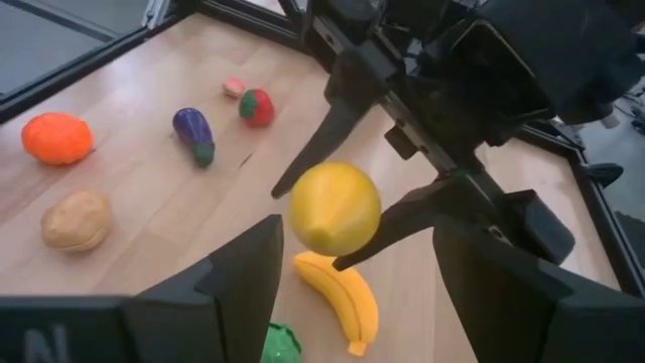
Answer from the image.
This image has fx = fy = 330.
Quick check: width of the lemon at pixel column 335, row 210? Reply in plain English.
I'd put it at 40 mm.
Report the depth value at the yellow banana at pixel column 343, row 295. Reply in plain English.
About 274 mm from the camera.
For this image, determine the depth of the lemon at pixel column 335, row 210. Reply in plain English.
About 136 mm.
